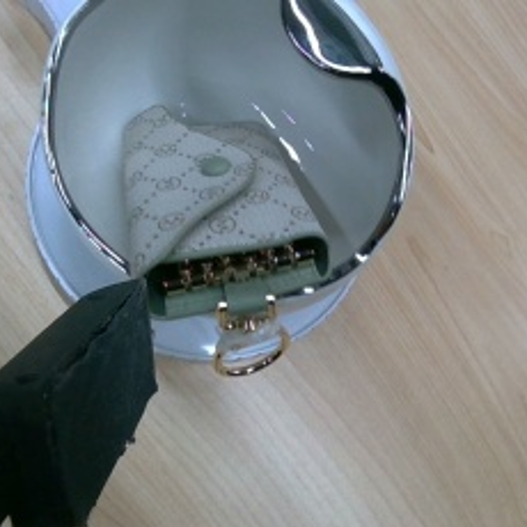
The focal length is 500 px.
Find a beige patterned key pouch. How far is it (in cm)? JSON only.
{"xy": [227, 246], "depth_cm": 15.2}
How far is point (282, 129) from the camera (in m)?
0.225
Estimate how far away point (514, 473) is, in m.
0.282
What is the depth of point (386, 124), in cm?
17.9
